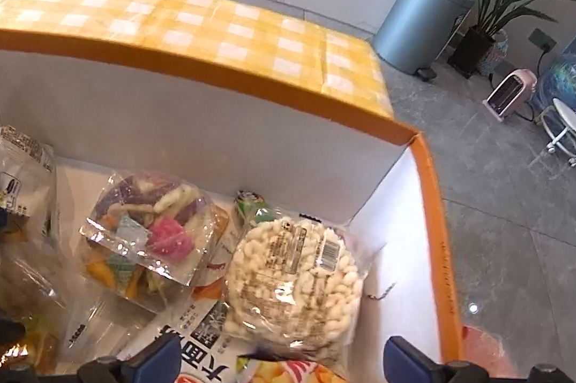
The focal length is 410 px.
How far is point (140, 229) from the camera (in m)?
0.20
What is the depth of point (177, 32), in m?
0.40
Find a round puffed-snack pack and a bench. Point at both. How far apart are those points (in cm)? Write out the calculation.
Round puffed-snack pack: at (296, 282), depth: about 23.3 cm
Bench: at (162, 20), depth: about 40.8 cm
Difference in the image plane: about 32.5 cm
Depth difference = 40.8 - 23.3 = 17.5 cm
Distance = sqrt(difference in the image plane^2 + depth difference^2) = sqrt(32.5^2 + 17.5^2) = 36.9 cm
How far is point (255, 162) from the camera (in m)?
0.27
